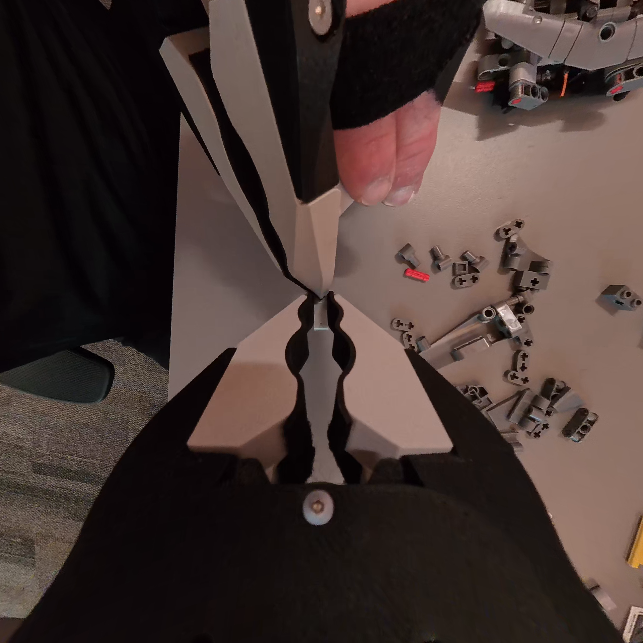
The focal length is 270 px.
Between the spot at (465, 281) and the spot at (17, 617), the object deeper in the scene is the spot at (17, 617).
The spot at (467, 216) sits 6.8 in from the camera.
The spot at (557, 299) appears at a camera distance of 6.9 in.
When the spot at (468, 87) and the spot at (212, 396) are compared by distance to the camera, the closer is the spot at (212, 396).
The spot at (511, 369) lies at roughly 7.2 in from the camera.
From the spot at (467, 216) to the spot at (557, 299) it is 3.1 in.
The distance of the spot at (465, 281) from the spot at (17, 617) is about 94.4 in.
